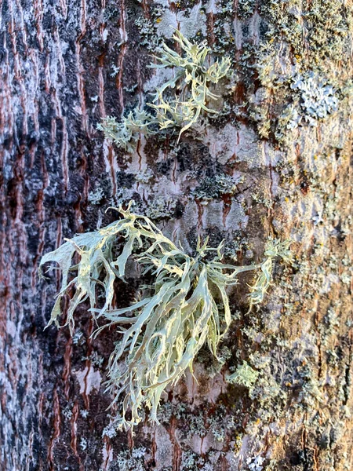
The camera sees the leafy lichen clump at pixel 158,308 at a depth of 216 millimetres.
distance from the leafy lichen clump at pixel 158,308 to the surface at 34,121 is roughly 99 millimetres
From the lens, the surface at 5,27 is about 248 millimetres away.
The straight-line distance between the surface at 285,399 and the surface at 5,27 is 202 millimetres.
